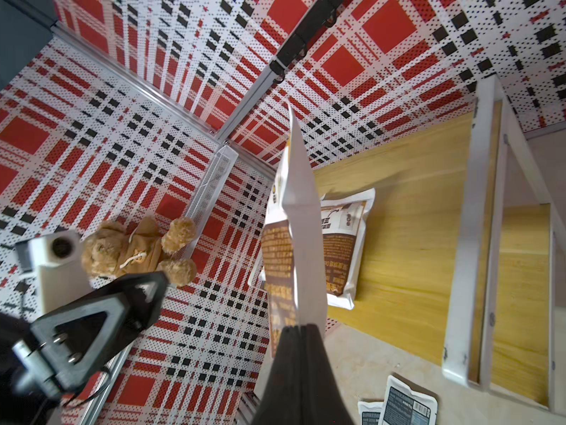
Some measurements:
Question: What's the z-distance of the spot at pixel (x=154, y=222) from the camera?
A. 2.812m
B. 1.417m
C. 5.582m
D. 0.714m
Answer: D

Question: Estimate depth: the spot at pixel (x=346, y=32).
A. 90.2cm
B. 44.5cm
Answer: B

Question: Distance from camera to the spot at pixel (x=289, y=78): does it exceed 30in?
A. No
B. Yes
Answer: A

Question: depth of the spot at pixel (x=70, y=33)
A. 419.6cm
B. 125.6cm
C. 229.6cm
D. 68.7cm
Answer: D

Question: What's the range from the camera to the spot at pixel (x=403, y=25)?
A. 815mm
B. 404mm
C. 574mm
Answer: B

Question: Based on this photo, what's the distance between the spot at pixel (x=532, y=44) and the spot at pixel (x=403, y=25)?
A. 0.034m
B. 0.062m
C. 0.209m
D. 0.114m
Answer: C

